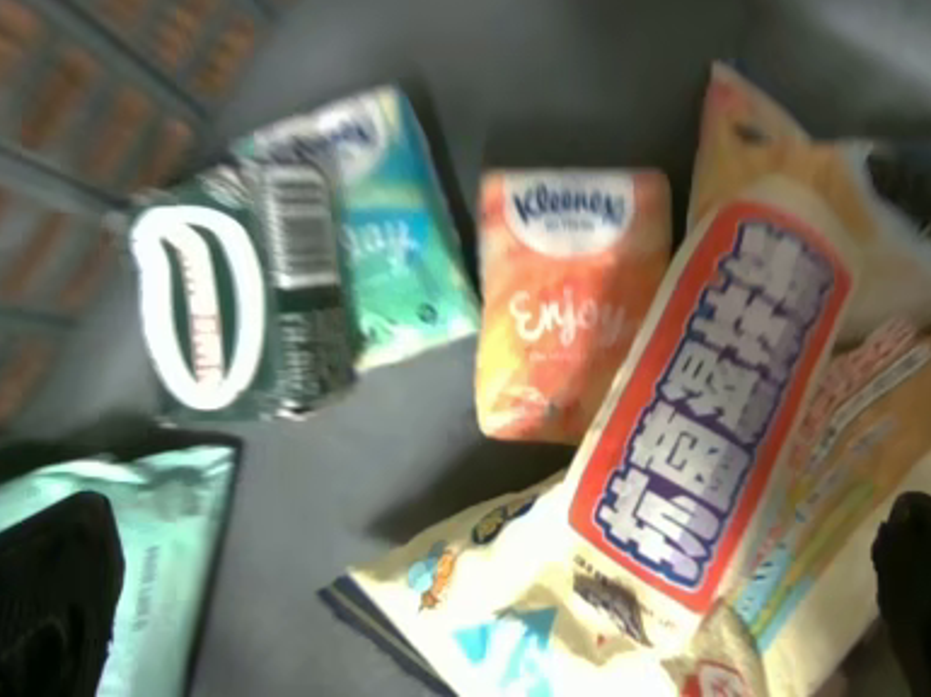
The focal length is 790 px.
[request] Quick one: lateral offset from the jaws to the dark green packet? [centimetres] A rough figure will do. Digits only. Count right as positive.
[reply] -6
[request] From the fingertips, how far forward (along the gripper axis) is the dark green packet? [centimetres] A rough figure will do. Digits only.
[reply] 9
